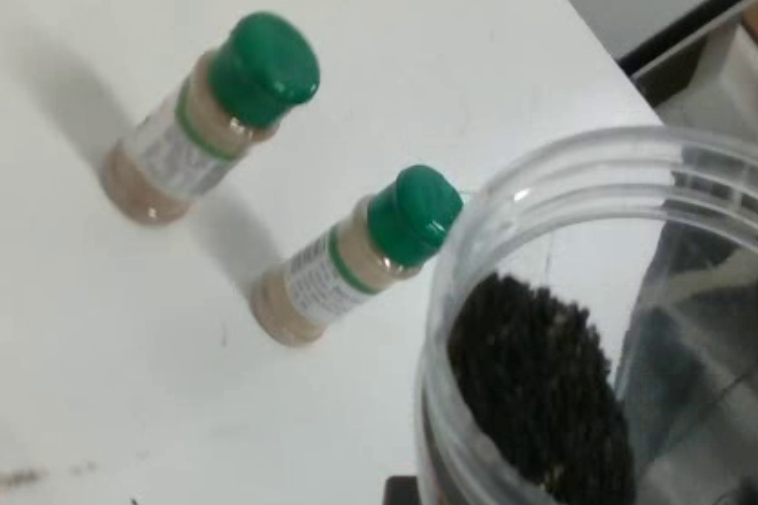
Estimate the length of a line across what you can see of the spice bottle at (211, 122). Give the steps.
True size ≈ 3.2 cm
Opposite edges: (180, 89), (242, 155)
Size in pixels = √((242 - 180)² + (155 - 89)²) = 91 px
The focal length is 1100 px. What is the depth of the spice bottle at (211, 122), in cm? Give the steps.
Distance from the camera = focal length · true size / size in pixels = 1100 · 3.2 / 91 = 38.7 cm
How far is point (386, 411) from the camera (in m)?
0.514
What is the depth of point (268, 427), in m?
0.462
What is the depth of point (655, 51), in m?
0.929
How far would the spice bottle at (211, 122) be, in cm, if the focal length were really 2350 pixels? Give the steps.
Distance from the camera = focal length · true size / size in pixels = 2350 · 3.2 / 91 = 82.6 cm
